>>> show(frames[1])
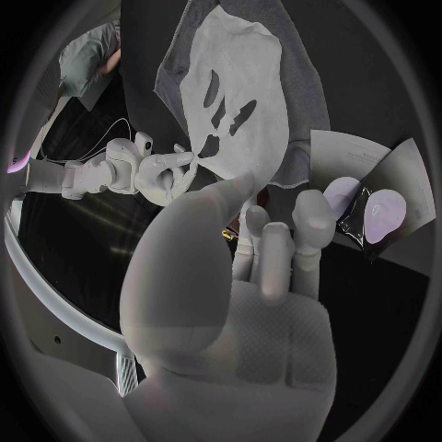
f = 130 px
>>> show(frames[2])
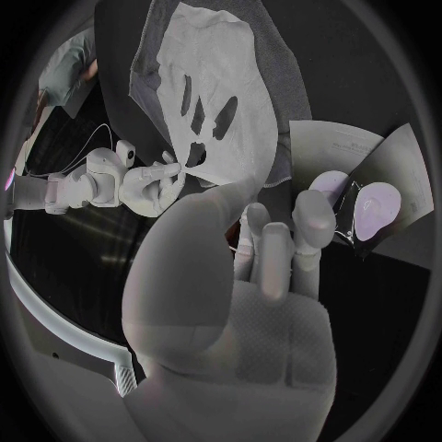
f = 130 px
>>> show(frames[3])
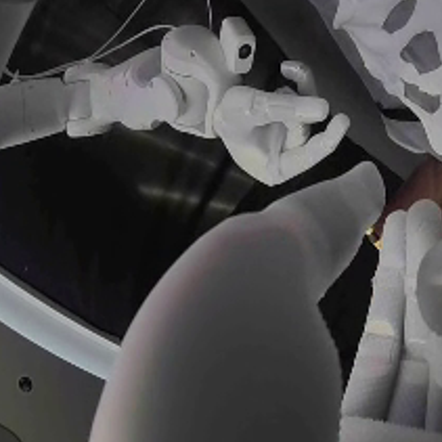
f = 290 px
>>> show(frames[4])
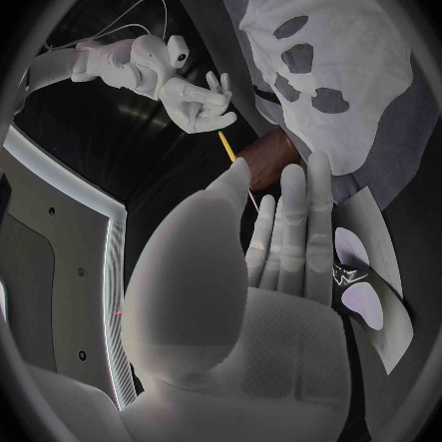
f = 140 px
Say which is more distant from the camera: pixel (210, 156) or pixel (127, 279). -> Pixel (127, 279).
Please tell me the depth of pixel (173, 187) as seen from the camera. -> 1.021m.
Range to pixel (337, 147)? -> 0.109m.
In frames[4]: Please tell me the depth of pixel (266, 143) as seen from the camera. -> 0.236m.
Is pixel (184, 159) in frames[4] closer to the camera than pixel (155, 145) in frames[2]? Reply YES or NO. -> NO.
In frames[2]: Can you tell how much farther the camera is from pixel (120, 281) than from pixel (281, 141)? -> 0.762m.
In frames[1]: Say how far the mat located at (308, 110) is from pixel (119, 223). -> 1.303m.
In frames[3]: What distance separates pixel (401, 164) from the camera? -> 0.465m.
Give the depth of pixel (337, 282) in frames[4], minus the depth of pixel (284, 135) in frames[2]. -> 0.043m.
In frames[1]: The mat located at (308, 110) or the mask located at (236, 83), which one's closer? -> The mat.
